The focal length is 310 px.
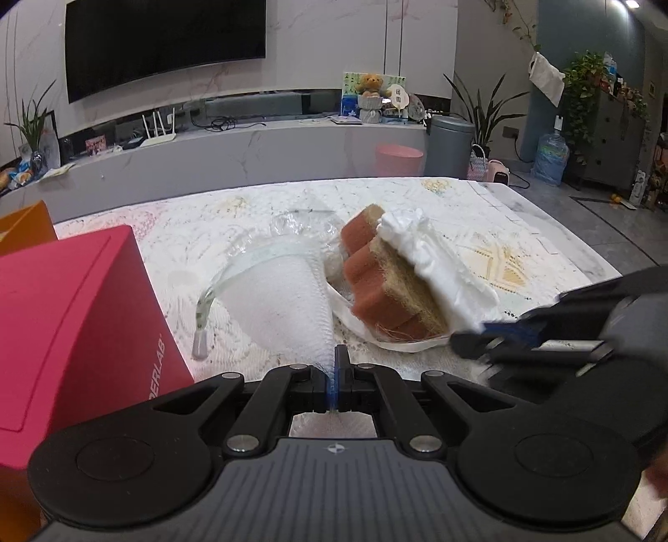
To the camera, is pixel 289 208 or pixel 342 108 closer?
pixel 289 208

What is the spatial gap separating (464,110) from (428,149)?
54.0 centimetres

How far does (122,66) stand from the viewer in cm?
103.0

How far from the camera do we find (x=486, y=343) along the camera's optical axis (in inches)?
6.83

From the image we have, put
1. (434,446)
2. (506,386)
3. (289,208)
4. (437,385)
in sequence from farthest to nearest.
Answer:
(289,208) → (506,386) → (437,385) → (434,446)

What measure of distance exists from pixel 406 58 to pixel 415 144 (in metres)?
0.558

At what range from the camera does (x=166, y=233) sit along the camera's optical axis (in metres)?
0.350

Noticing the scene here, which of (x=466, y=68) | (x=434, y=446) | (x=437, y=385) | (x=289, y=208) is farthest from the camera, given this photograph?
(x=466, y=68)

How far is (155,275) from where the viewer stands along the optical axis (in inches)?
11.13

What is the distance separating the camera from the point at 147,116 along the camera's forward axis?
131.6cm

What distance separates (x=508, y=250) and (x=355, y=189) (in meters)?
0.238

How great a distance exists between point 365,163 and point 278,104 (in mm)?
588

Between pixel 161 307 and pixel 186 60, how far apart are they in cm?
153.4

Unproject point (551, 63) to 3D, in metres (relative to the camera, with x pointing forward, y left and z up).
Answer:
(1.449, -1.579, 1.581)

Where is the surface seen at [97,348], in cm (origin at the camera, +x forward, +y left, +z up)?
(7.9, 7.8, -2.3)

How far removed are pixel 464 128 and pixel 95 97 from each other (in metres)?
1.992

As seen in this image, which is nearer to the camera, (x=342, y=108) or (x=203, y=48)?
(x=203, y=48)

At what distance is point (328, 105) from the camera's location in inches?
61.66

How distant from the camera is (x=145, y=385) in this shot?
109 millimetres

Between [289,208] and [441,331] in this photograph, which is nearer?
[441,331]

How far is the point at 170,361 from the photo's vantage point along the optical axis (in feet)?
0.480

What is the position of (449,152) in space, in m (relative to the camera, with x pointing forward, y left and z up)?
(1.388, -0.562, 0.629)

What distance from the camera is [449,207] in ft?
1.389
